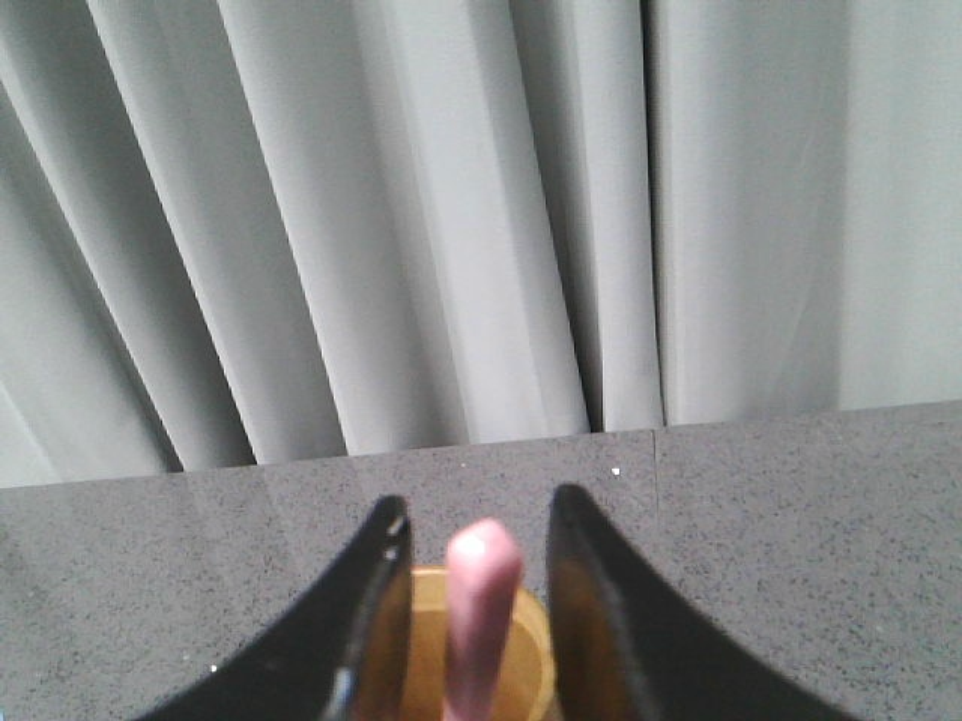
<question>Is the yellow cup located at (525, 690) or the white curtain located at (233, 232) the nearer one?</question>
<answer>The yellow cup.</answer>
